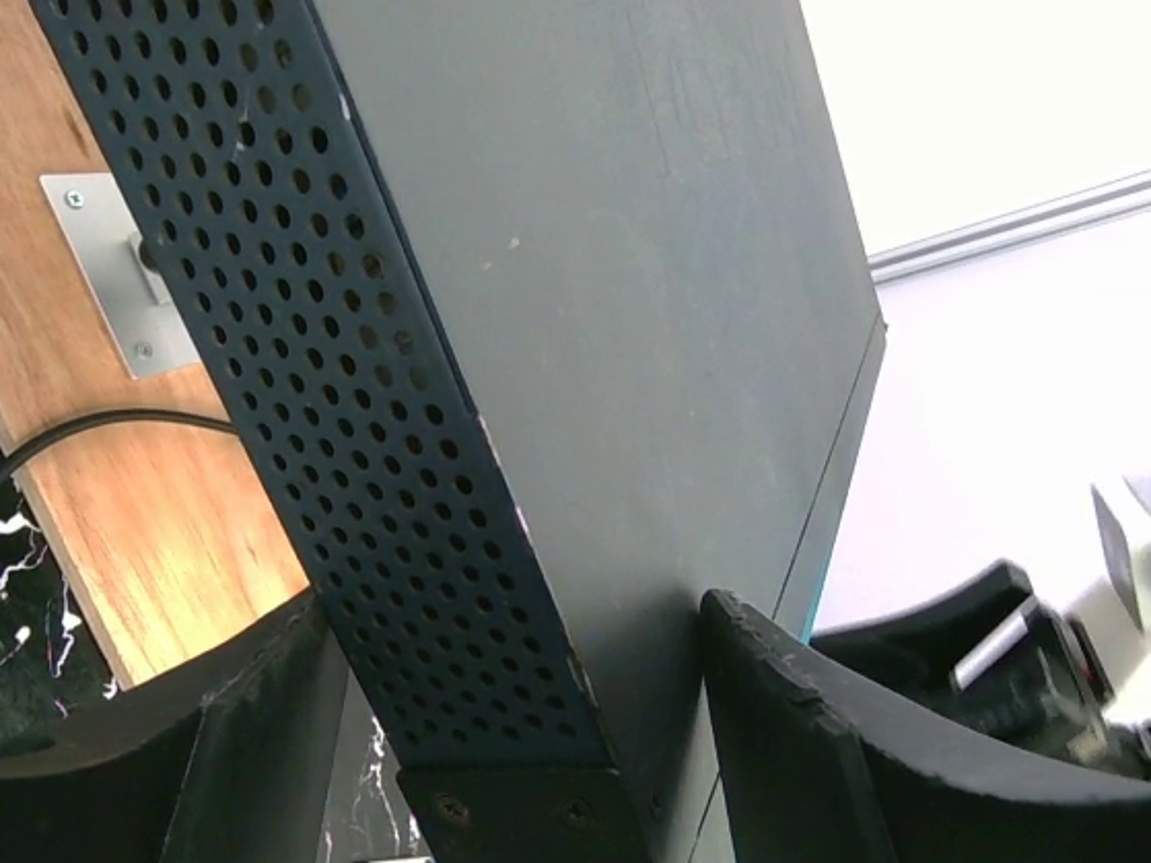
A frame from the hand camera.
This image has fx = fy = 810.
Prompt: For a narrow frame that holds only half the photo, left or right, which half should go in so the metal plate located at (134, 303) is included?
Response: left

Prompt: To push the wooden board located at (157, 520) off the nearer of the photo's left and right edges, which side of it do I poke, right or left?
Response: right

